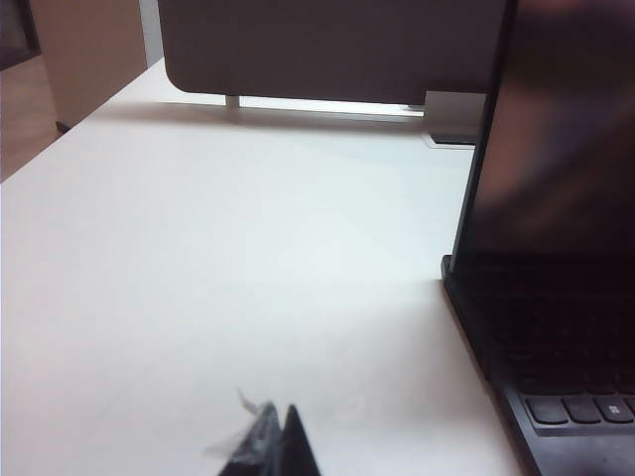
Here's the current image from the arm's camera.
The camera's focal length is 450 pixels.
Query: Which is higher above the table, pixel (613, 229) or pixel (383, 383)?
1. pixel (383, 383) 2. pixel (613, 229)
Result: 2
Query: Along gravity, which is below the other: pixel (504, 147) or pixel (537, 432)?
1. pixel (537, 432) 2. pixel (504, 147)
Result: 1
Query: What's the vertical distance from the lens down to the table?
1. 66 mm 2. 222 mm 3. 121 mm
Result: 2
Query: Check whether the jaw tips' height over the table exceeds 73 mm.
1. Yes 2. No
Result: 1
